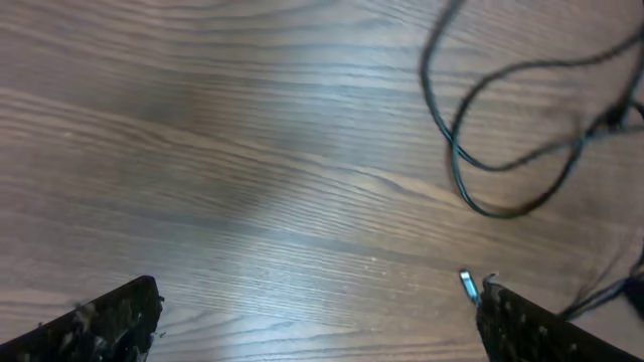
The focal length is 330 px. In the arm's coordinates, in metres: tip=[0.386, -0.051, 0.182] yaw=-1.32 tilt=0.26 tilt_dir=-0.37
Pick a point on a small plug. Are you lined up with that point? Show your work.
Small plug: pixel (468, 285)
Going straight down, the gripper lands at: (287, 168)
Error right in the image ≈ 0.183 m
Error up in the image ≈ -0.127 m
Image right, in the arm's axes = (cos(yaw), sin(yaw)) = (cos(-1.32), sin(-1.32)) = (0.248, -0.969)
Image up, in the arm's axes = (-sin(yaw), cos(yaw)) = (0.969, 0.248)
Move = error right · image right + error up · image up = 0.183 · (0.248, -0.969) + (-0.127) · (0.969, 0.248) = (-0.078, -0.209) m
Goal = tip + move = (0.386, -0.051) + (-0.078, -0.209) = (0.308, -0.260) m
Length of the move = √((-0.078)² + (-0.209)²) = 0.223 m
Lined up (within 0.02 m)? 0.223 ≥ 0.02, so no
